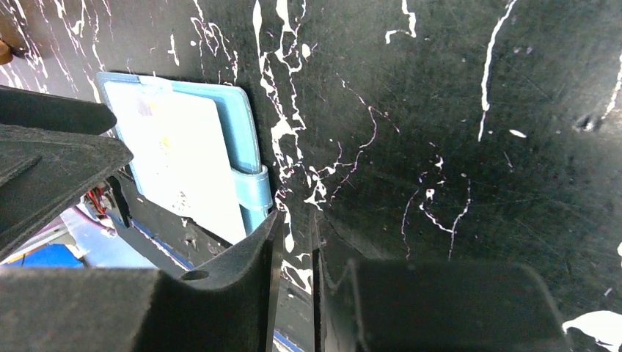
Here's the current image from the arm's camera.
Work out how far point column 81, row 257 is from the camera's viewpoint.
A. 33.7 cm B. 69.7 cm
B
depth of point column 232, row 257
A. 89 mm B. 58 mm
A
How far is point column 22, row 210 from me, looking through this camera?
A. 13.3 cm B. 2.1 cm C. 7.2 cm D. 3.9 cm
A
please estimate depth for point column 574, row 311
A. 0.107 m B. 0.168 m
A
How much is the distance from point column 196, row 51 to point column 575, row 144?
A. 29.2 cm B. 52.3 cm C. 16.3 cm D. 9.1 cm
C
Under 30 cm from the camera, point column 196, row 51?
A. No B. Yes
B
